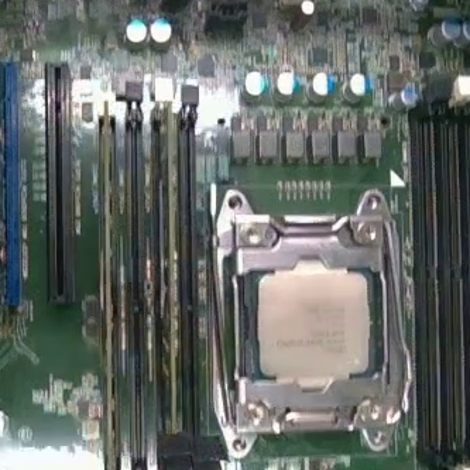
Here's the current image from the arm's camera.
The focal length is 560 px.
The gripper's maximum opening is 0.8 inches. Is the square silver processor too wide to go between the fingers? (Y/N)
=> Y.
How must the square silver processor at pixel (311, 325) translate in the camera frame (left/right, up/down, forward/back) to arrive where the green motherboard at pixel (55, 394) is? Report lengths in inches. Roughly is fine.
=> Left by 4 inches, down by 1 inch, forward by 0 inches.
